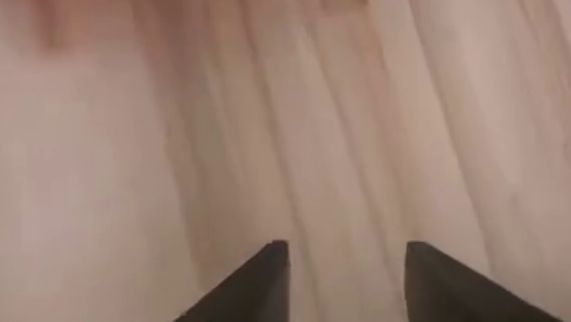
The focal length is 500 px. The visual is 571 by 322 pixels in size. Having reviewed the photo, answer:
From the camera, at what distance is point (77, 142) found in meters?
0.223

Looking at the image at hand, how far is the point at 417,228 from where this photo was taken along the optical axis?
24.7cm

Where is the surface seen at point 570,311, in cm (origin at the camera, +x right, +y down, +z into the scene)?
(15.4, 8.1, 25.9)

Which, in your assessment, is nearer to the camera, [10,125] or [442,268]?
[442,268]

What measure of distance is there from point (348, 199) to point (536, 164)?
4.33 inches

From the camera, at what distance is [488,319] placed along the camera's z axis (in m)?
0.069

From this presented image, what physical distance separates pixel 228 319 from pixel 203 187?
0.166 metres

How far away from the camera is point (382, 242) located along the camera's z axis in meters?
0.243

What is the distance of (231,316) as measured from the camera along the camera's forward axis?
69mm

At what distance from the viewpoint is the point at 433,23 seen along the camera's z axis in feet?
0.871

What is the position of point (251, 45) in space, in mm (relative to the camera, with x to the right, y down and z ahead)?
(-16, -56, 244)

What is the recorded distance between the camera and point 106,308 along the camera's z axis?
0.708ft

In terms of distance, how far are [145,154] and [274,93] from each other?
0.067 m

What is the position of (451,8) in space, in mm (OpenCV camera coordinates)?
(90, -82, 269)

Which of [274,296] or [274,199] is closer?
[274,296]

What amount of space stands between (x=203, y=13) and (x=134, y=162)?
7.8 centimetres

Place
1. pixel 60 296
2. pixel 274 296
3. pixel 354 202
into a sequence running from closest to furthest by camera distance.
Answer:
pixel 274 296 → pixel 60 296 → pixel 354 202

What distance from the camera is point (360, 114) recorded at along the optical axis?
0.250 meters

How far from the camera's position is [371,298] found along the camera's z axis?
0.238m

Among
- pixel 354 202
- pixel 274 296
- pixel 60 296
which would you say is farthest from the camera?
pixel 354 202

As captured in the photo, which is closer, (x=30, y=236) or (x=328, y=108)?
(x=30, y=236)

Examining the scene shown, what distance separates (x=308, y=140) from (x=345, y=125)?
0.068 feet
